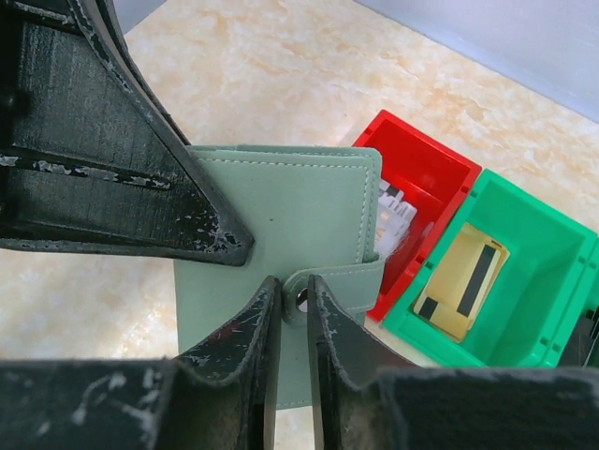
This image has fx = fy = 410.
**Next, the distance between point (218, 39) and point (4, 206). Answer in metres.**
0.525 m

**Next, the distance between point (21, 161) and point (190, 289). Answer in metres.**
0.072 m

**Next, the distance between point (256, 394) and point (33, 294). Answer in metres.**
0.441 m

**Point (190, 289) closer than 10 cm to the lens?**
no

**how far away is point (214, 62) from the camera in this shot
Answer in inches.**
21.8 in

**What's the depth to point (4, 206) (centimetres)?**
11.2 cm

